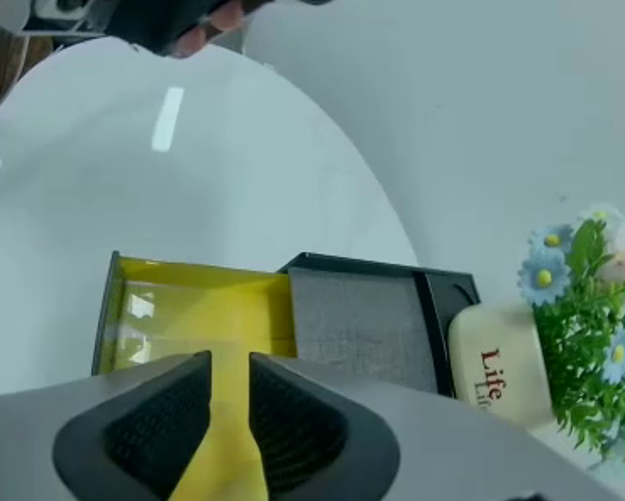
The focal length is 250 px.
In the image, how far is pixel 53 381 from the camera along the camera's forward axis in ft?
0.353

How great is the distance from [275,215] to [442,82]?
0.412 meters

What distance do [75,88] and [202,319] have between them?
330mm

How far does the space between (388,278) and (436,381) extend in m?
0.108

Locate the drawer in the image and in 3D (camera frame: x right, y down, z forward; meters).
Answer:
(193, 313), at (-0.092, 0.053, 0.187)

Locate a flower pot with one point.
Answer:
[505,371]

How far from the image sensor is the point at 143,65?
0.271 m

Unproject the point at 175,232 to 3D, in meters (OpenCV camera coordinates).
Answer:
(-0.123, -0.016, 0.209)

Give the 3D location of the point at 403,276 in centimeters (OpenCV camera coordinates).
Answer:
(9.1, 2.6, 26.3)

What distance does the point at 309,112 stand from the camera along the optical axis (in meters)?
0.452

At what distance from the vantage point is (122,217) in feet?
0.601

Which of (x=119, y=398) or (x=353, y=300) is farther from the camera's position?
(x=353, y=300)

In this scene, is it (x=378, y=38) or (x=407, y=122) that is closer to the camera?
(x=407, y=122)

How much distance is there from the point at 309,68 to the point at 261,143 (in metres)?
0.781

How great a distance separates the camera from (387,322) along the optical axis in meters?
0.224

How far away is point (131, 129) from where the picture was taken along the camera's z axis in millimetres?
220

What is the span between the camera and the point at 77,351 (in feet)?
0.413

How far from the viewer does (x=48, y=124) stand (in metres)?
0.160

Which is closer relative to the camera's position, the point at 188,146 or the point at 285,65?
the point at 188,146
